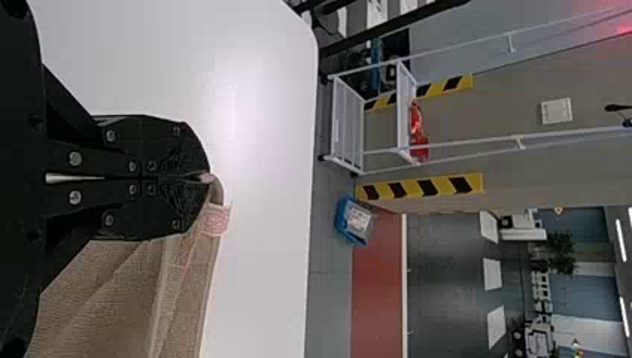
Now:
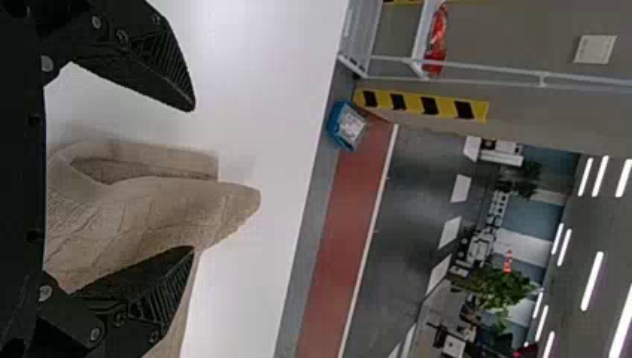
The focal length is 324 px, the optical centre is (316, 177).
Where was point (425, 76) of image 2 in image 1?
[416, 162]
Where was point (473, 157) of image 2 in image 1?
[493, 238]
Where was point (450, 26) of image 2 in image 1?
[425, 116]
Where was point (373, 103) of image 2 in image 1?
[375, 196]
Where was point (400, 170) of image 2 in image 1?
[419, 261]
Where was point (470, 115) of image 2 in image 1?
[468, 188]
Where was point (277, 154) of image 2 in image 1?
[275, 206]
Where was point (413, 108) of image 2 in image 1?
[413, 192]
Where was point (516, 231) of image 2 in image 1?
[573, 316]
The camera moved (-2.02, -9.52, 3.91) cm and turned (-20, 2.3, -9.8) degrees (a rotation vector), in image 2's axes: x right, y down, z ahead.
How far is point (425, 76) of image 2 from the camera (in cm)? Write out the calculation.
In image 1: (416, 162)
Lens distortion: small
Without the rotation = (416, 162) rotated by (20, -2.3, 9.8) degrees = (420, 61)
Disparity in y = 61 - 76 = -15 px
Pixels from centre = 61 - 177 = -116 px
Depth = (focal length * move down - pixels from centre * move ahead) / disparity = (324 * (-9.52) - (-116) * 3.91) / (-15) = (-3084.48 - (-453.56)) / (-15) = -2630.92 / (-15) = 175.4 cm
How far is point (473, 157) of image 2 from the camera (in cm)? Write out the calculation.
In image 1: (493, 238)
Lens distortion: small
Without the rotation = (493, 238) rotated by (20, -2.3, 9.8) degrees = (470, 151)
Disparity in y = 151 - 157 = -6 px, too small to triangulate
Estimated depth: about 713.8 cm
